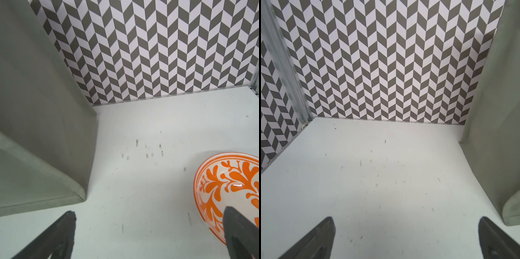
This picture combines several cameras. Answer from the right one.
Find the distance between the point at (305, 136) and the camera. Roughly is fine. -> 43 centimeters
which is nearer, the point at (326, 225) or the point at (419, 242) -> the point at (326, 225)
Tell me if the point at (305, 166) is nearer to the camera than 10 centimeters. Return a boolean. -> false
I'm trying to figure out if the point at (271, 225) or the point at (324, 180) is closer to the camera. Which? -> the point at (271, 225)
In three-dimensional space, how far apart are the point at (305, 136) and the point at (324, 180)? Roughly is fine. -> 19 centimeters
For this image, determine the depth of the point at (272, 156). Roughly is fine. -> 41 centimeters
